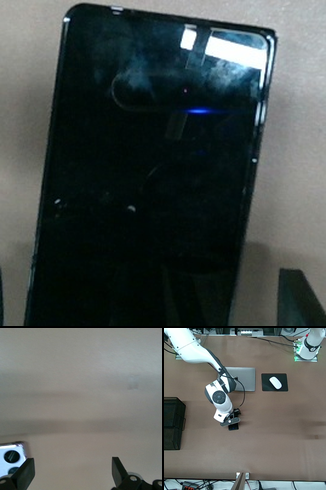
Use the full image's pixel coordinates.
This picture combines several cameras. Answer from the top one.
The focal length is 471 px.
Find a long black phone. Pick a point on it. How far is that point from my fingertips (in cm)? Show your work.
Where the fingertips would meet: pixel (144, 279), depth ≈ 16.4 cm
Long black phone: pixel (144, 204), depth ≈ 14.5 cm
Ahead = object depth − fingertip depth = 14.5 − 16.4 = -1.9 cm
Right of the fingertips ≈ 0.1 cm
Down from the fingertips ≈ -3.0 cm
Straight-line distance = √(ahead² + right² + down²) = √((-1.9)² + 0.1² + (-3.0)²) = 3.6 cm
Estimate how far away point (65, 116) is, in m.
0.146
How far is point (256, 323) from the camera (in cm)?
17.0
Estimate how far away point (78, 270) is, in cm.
14.9
